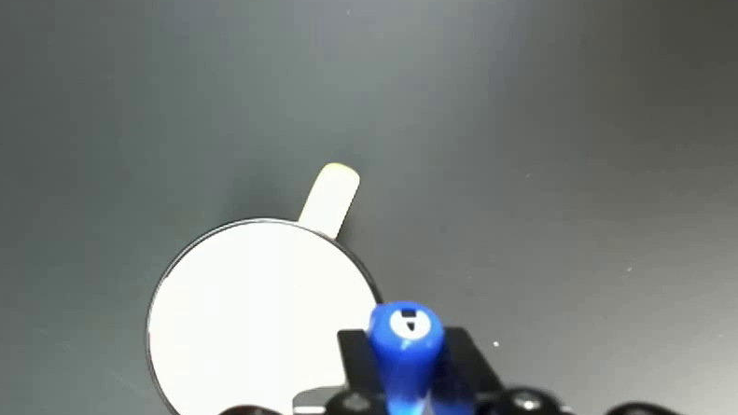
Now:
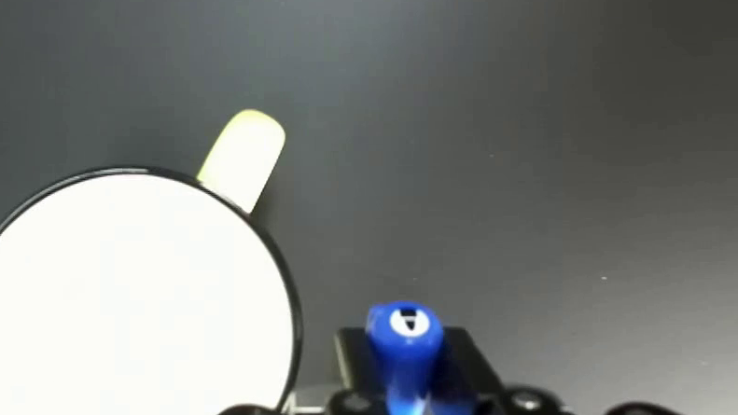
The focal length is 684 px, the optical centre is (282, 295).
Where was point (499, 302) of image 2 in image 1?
[547, 292]
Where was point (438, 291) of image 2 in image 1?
[496, 286]
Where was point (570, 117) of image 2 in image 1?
[600, 137]
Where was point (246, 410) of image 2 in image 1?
on the gripper
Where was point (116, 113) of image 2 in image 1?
[230, 160]
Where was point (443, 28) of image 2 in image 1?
[489, 72]
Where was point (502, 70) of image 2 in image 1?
[540, 102]
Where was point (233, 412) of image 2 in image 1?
on the gripper
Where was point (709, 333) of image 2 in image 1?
[732, 309]
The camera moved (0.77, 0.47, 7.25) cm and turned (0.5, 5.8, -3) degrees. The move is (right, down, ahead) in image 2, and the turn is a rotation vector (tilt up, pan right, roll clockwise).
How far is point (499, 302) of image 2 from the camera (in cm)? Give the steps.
In image 1: (547, 292)
Lens distortion: small
With the camera's turn undone = (547, 292) rotated by (-0.5, -5.8, 3) degrees = (470, 310)
Disparity in x = 470 - 499 = -29 px
Pixels from centre = 470 - 282 = 188 px
Depth = (focal length * move right - pixels from centre * move ahead) / disparity = (684 * 0.77 - 188 * 7.25) / (-29) = (526.68 - 1363) / (-29) = -836.32 / (-29) = 28.8 cm
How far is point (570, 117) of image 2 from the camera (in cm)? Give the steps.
In image 1: (600, 137)
Lens distortion: small
With the camera's turn undone = (600, 137) rotated by (-0.5, -5.8, 3) degrees = (526, 164)
Disparity in y = 164 - 117 = 47 px
Pixels from centre = 164 - 295 = -131 px
Depth = (focal length * move down - pixels from centre * move ahead) / disparity = (684 * 0.47 - (-131) * 7.25) / 47 = (321.48 - (-949.75)) / 47 = 1271.23 / 47 = 27.0 cm
